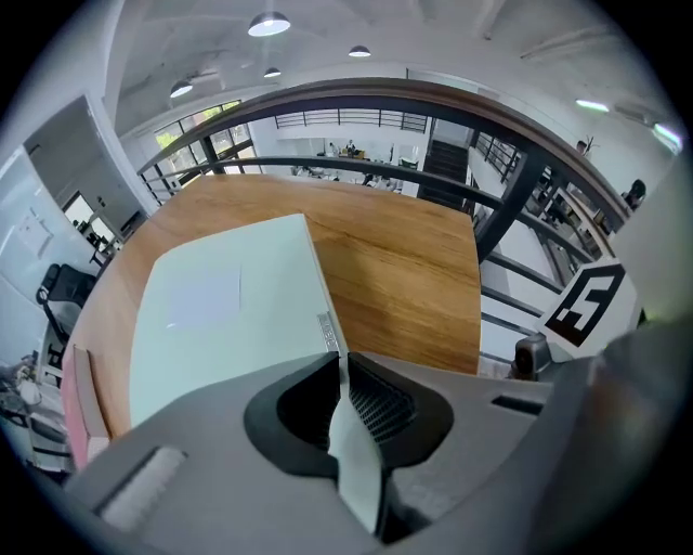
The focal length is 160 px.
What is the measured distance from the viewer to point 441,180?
0.359 metres

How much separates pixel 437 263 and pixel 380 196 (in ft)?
0.611

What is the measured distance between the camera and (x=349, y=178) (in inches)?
245.32

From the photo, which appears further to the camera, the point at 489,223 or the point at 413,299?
the point at 489,223

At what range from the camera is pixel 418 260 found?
8.83 inches

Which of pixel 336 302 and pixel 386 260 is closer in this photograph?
pixel 336 302

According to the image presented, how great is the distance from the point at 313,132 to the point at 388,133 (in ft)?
9.060

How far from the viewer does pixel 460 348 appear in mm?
155

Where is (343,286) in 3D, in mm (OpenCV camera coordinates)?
(1, 17, 206)

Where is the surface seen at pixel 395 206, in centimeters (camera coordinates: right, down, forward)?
(10.3, -13.1, 29.8)

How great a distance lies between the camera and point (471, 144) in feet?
9.966

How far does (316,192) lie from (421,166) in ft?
12.359

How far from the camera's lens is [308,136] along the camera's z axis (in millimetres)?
5097

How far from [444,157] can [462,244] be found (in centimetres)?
463.4

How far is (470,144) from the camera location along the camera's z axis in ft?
10.071

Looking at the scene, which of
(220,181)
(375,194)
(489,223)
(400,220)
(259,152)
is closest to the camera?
(400,220)

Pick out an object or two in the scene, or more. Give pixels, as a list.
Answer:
- pale green book (227, 315)

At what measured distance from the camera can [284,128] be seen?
5047 mm
